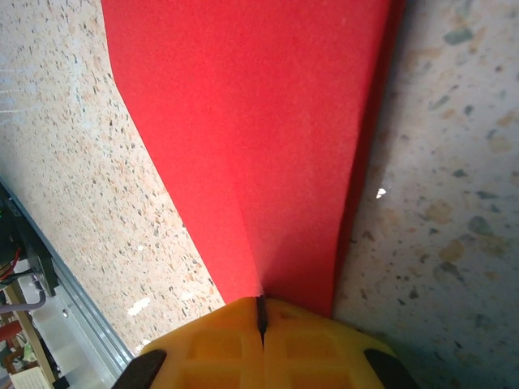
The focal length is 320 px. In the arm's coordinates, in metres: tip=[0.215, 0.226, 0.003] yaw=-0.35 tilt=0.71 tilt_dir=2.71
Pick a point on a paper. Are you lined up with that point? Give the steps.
Paper: at (259, 121)
Where the gripper would land if lowered vertically: (268, 312)
Error right in the picture ~ 0.001 m
Error up in the picture ~ 0.057 m
Picture right, in the arm's axes = (cos(yaw), sin(yaw)) = (cos(-0.35), sin(-0.35)) = (0.939, -0.343)
Picture up, in the arm's axes = (-sin(yaw), cos(yaw)) = (0.343, 0.939)
Move = error right * picture right + error up * picture up = 0.001 * (0.939, -0.343) + 0.057 * (0.343, 0.939) = (0.020, 0.053) m
New position = tip + move = (0.215, 0.226) + (0.020, 0.053) = (0.235, 0.279) m
Distance to move = sqrt(0.020**2 + 0.053**2) = 0.057 m
Lined up (within 0.02 m)? 0.057 >= 0.02, so no
